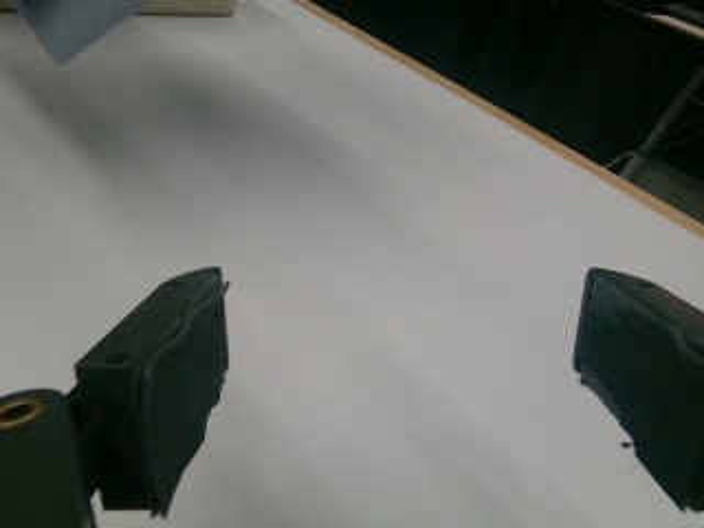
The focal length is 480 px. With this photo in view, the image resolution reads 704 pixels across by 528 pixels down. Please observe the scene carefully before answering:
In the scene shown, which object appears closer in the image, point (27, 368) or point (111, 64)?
point (27, 368)

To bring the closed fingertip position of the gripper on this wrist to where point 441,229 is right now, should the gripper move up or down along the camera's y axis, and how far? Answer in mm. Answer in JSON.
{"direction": "up", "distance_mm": 26}

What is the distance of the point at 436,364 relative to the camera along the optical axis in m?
0.20

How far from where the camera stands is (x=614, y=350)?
0.281 ft

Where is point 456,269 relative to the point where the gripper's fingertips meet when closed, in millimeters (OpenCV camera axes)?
(44, -4, 138)

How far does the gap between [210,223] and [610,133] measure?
5.568ft

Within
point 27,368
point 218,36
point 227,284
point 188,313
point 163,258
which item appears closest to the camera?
point 188,313

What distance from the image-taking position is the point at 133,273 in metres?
0.19

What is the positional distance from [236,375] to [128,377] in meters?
0.11

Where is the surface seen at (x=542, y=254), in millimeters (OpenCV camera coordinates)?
(115, -6, 285)

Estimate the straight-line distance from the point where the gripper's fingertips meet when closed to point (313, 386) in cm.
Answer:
7.6

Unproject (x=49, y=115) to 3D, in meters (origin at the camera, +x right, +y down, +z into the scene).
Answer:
(-0.162, -0.080, 0.258)

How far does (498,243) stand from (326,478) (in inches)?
7.12

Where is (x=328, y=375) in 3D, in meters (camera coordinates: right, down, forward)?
(-0.009, 0.042, 0.179)

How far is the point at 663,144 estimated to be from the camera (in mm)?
1458

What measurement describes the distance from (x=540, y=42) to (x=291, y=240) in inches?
64.45

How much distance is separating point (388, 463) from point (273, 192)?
6.11 inches

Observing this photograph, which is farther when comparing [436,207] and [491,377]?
[436,207]

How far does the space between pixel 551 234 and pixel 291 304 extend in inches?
7.50

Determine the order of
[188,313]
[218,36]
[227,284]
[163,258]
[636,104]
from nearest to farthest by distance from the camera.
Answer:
[188,313], [227,284], [163,258], [218,36], [636,104]

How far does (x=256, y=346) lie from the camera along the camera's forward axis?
181 mm

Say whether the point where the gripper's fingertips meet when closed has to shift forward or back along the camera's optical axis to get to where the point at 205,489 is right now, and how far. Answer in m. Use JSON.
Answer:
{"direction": "forward", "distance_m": 0.026}

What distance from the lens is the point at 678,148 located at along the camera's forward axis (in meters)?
1.45

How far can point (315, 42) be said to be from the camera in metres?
0.48

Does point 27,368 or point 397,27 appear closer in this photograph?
point 27,368

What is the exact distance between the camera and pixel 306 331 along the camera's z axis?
19.3 cm

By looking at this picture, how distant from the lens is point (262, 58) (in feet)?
1.33
